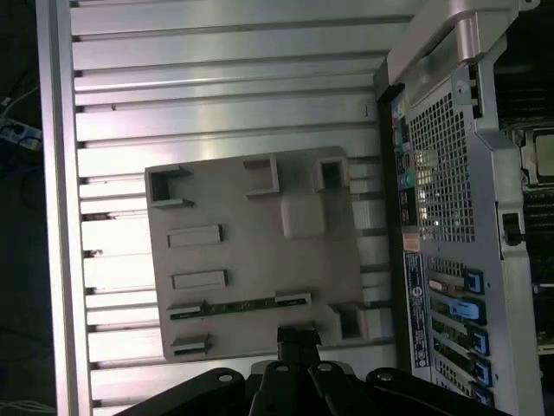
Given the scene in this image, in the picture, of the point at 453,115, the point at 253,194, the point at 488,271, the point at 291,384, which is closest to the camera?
the point at 291,384

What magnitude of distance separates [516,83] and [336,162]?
0.727ft

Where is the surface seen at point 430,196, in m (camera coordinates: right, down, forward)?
(0.133, -0.014, 0.293)

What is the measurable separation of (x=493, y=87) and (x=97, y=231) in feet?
1.248

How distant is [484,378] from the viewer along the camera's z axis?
228 mm

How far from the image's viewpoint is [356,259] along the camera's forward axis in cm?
36.6

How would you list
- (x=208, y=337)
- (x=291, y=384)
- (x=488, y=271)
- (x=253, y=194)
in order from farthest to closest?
(x=208, y=337) > (x=253, y=194) > (x=488, y=271) > (x=291, y=384)

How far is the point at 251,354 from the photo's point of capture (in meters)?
0.362

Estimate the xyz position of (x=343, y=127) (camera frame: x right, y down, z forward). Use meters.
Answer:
(0.075, -0.094, 0.378)

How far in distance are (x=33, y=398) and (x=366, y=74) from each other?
1445 millimetres

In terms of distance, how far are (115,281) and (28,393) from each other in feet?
3.845

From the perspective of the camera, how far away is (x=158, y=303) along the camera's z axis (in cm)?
35.8

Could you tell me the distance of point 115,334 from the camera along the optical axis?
14.33 inches

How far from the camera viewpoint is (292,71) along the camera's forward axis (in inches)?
14.93

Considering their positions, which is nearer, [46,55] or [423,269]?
[423,269]

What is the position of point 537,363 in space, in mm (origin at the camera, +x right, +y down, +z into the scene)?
(157, 90, 204)

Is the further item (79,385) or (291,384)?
(79,385)

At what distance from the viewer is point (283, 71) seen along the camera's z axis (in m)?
0.379

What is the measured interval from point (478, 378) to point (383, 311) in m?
0.139

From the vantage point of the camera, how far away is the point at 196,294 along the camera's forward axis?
0.358 metres

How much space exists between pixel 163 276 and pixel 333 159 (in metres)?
0.212

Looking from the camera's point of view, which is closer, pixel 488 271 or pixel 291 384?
pixel 291 384

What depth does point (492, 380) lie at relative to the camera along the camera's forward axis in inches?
8.76
